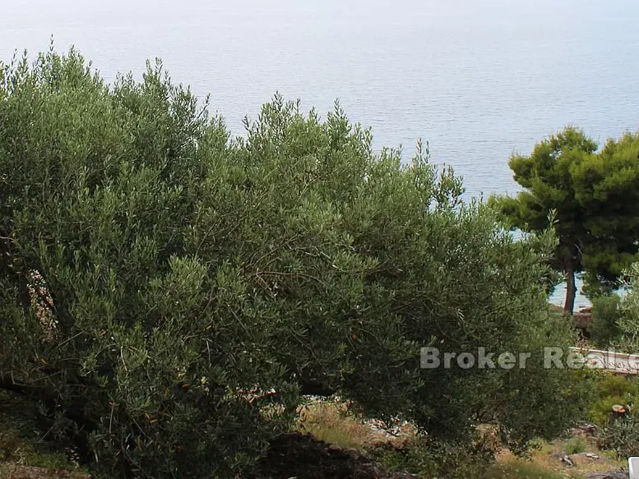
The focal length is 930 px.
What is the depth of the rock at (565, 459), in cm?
1400.0
